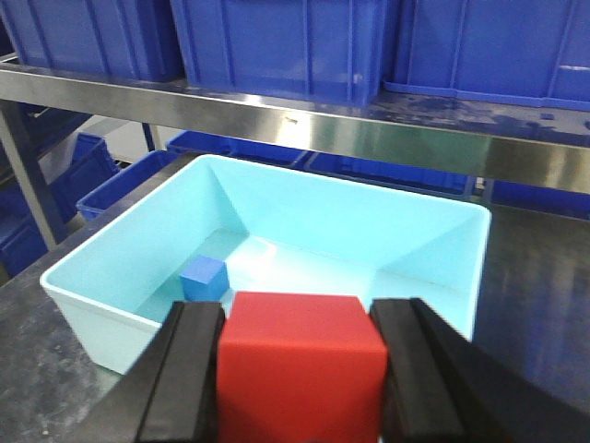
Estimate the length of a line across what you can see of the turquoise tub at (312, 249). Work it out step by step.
Physical span ~ 36.9 cm
Opposite edges: (41, 277), (487, 231)
Span in pixels = sqrt((487 - 41)**2 + (277 - 231)**2) = 448 px
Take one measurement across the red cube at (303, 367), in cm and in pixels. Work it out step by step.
Physical span ~ 3.4 cm
Opposite edges: (217, 367), (386, 367)
Span in pixels = 386 - 217 = 169 px
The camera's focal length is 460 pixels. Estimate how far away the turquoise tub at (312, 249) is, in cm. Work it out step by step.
Distance = focal length * physical span / span in pixels = 460 * 36.9 / 448 = 37.9 cm
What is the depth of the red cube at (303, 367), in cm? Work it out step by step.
Distance = focal length * physical span / span in pixels = 460 * 3.4 / 169 = 9.3 cm
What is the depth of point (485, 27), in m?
0.655
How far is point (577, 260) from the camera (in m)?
0.522
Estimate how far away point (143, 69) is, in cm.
76.3
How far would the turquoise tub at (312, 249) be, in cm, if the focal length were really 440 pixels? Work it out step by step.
Distance = focal length * physical span / span in pixels = 440 * 36.9 / 448 = 36.2 cm
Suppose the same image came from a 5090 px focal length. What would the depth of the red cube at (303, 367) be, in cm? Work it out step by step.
Distance = focal length * physical span / span in pixels = 5090 * 3.4 / 169 = 102.4 cm
